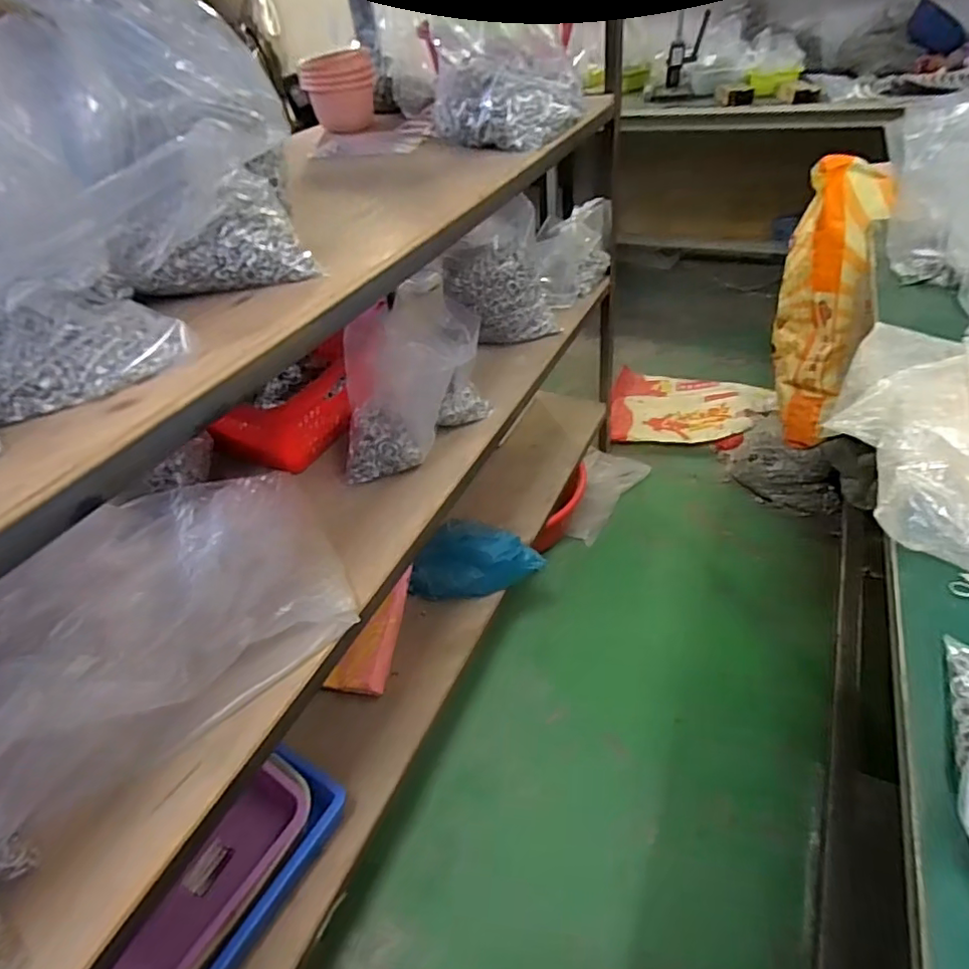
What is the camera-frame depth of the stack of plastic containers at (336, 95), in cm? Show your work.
Edges: (336, 50), (336, 133)
Actual span across the view ≈ 16.9 cm
Span in pixels = 133 - 50 = 83 px
Focal length ≈ 580 px
Distance = focal length * actual span / span in pixels = 580 * 16.9 / 83 = 118.1 cm
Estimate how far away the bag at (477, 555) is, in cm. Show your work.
Edges: (413, 562), (545, 562)
Actual span across the view ≈ 27.3 cm
Span in pixels = 545 - 413 = 132 px
Distance = focal length * actual span / span in pixels = 580 * 27.3 / 132 = 120.0 cm
